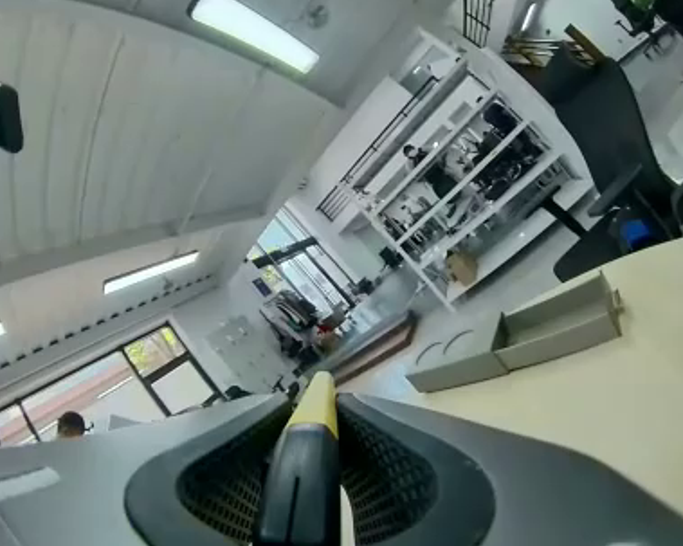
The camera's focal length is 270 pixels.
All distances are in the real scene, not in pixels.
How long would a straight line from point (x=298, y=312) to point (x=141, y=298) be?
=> Approx. 2.97 m.
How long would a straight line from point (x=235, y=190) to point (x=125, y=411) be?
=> Approx. 3.50 m.
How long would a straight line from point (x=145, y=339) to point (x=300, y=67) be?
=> Approx. 4.34 m.
